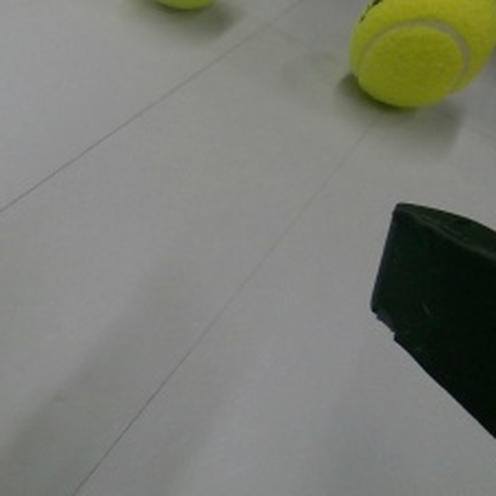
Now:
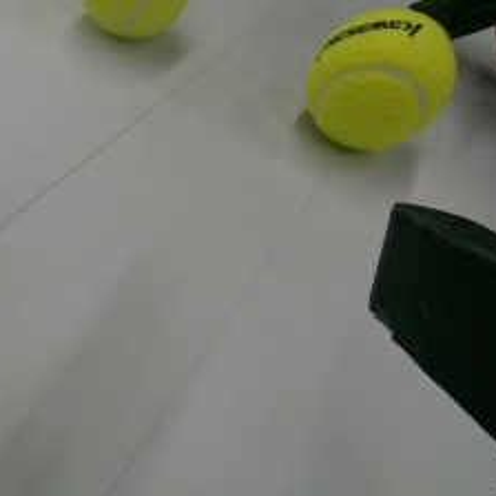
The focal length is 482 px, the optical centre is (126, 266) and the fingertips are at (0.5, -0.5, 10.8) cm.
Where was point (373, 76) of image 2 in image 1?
[416, 29]
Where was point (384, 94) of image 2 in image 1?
[427, 46]
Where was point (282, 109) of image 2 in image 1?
[326, 73]
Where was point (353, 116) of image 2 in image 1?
[396, 71]
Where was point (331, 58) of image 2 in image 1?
[375, 16]
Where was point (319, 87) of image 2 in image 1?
[364, 45]
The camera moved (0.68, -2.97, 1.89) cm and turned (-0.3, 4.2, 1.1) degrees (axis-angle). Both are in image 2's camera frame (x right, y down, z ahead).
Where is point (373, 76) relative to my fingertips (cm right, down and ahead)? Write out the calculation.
Match in image 1: (416, 29)
Lens distortion: small
With the camera's turn undone = (416, 29) rotated by (0.3, -4.2, -1.1) degrees = (366, 30)
Shift in y = 30 - 76 = -46 px
Pixels from centre = 30 - 266 = -236 px
Depth = (focal length × move down - pixels from centre × move ahead) / shift = (482 × (-2.97) - (-236) × 1.89) / (-46) = (-1431.54 - (-446.04)) / (-46) = -985.5 / (-46) = 21.4 cm
Right of the camera = (x - centre x) × depth / focal length = (373 - 126) × 21.4 / 482 = 11.0 cm
Down from the camera = (y - centre y) × depth / focal length = (76 - 266) × 21.4 / 482 = -8.4 cm
From the fingertips = (right, down, depth) - fingertips = (11.0, -8.4, 21.4) - (0.5, -0.5, 10.8) = (10.5, -7.9, 10.6) cm
Between the fingers? no
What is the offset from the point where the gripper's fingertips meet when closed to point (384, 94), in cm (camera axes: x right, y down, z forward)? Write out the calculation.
Match in image 1: (427, 46)
Lens distortion: small
With the camera's turn undone = (427, 46) rotated by (0.3, -4.2, -1.1) degrees = (377, 47)
Shift in y = 47 - 94 = -47 px
Pixels from centre = 47 - 266 = -219 px
Depth = (focal length × move down - pixels from centre × move ahead) / shift = (482 × (-2.97) - (-219) × 1.89) / (-47) = (-1431.54 - (-413.91)) / (-47) = -1017.63 / (-47) = 21.7 cm
Right of the camera = (x - centre x) × depth / focal length = (384 - 126) × 21.7 / 482 = 11.6 cm
Down from the camera = (y - centre y) × depth / focal length = (94 - 266) × 21.7 / 482 = -7.7 cm
From the fingertips = (right, down, depth) - fingertips = (11.6, -7.7, 21.7) - (0.5, -0.5, 10.8) = (11.1, -7.2, 10.9) cm
Between the fingers? no
